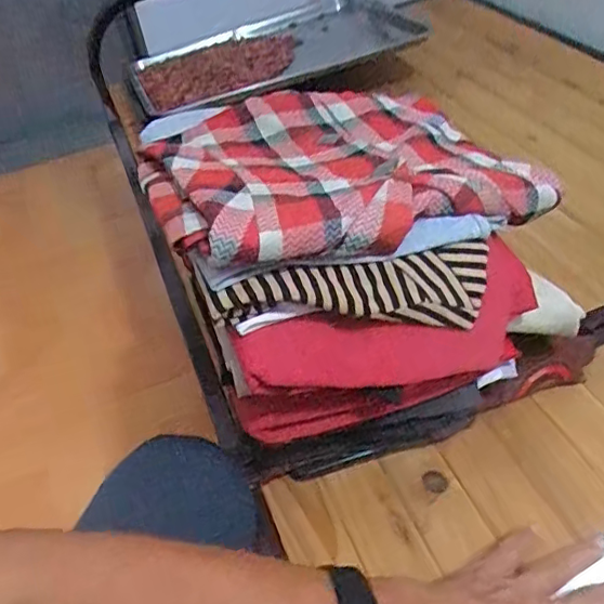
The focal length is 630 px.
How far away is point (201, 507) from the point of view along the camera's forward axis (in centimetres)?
52.2

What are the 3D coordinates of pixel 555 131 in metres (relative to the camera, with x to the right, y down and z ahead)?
(0.407, -0.273, 1.003)

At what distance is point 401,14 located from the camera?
1368 millimetres

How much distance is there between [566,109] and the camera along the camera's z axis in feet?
3.213

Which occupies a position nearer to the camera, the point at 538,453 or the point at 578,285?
the point at 538,453

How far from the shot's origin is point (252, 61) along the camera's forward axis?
1147mm

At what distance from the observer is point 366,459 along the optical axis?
53.0 cm

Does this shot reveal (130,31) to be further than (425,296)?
Yes

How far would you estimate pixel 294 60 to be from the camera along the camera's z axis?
1283 mm

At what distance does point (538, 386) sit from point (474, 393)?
0.098 meters

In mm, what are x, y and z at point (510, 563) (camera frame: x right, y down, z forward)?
(140, 175, 420)

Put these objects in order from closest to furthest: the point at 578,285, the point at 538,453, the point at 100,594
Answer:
the point at 100,594
the point at 538,453
the point at 578,285

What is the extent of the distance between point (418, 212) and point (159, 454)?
0.275 metres

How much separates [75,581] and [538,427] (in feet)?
1.355

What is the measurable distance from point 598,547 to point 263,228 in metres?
0.323

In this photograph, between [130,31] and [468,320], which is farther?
[130,31]

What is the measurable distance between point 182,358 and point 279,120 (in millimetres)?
684

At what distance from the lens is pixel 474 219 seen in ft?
1.442

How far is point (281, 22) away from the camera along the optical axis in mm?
1294

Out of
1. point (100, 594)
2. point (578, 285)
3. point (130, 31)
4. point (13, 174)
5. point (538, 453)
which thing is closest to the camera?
point (100, 594)

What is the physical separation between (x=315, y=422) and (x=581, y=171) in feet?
2.642

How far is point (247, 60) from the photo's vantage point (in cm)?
113.7

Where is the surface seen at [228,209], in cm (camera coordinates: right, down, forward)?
(-4.6, -5.9, 39.6)
